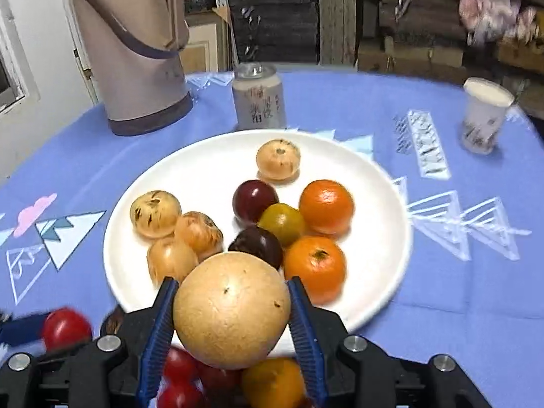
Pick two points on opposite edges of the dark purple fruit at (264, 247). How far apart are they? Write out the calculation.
Actual span ~ 3.4 cm
Edge pixels: (237, 236), (282, 254)
Apparent span = sqrt((282 - 237)**2 + (254 - 236)**2) = 48 px
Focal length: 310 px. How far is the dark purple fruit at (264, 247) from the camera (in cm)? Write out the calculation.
Distance = focal length * actual span / apparent span = 310 * 3.4 / 48 = 22.0 cm
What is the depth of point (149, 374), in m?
0.072
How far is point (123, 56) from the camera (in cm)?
39.8
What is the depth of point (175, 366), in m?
0.172
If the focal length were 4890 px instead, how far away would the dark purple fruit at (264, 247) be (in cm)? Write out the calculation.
Distance = focal length * actual span / apparent span = 4890 * 3.4 / 48 = 346.4 cm
